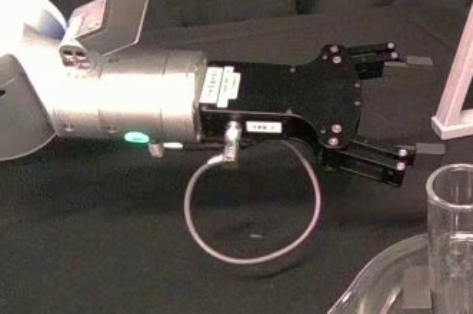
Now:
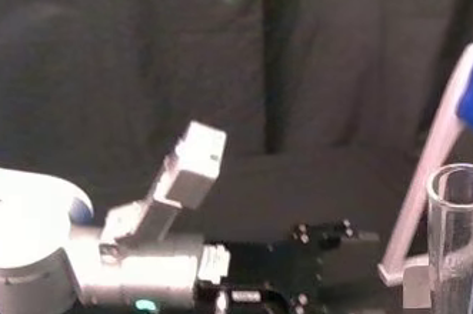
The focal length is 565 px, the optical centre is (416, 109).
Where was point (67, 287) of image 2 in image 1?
[39, 116]
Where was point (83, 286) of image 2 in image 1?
[52, 110]
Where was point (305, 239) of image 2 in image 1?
[337, 60]
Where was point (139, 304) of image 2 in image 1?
[129, 137]
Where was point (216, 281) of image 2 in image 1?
[222, 105]
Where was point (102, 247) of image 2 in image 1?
[64, 54]
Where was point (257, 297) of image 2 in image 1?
[279, 129]
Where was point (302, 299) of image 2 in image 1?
[336, 128]
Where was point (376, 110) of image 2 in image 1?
out of view
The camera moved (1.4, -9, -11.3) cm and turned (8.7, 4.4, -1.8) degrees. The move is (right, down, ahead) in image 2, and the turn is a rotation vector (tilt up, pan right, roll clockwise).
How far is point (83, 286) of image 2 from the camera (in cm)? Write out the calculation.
Same point in image 1: (52, 110)
Lens distortion: small
Corrected for the turn = (52, 110) rotated by (-8.7, -4.4, 1.8) degrees = (-18, 186)
Disparity in x = -18 - 83 = -101 px
Pixels from centre = -18 - 416 = -434 px
Depth = (focal length * move right - pixels from centre * move ahead) / disparity = (565 * 1.4 - (-434) * (-11.3)) / (-101) = (791 - 4904.2) / (-101) = -4113.2 / (-101) = 40.7 cm
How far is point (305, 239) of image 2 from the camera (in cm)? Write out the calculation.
Same point in image 1: (337, 60)
Lens distortion: small
Corrected for the turn = (337, 60) rotated by (-8.7, -4.4, 1.8) degrees = (293, 143)
Disparity in y = 143 - 239 = -96 px
Pixels from centre = 143 - 109 = 34 px
Depth = (focal length * move down - pixels from centre * move ahead) / disparity = (565 * (-9) - 34 * (-11.3)) / (-96) = (-5085 - (-384.2)) / (-96) = -4700.8 / (-96) = 49.0 cm
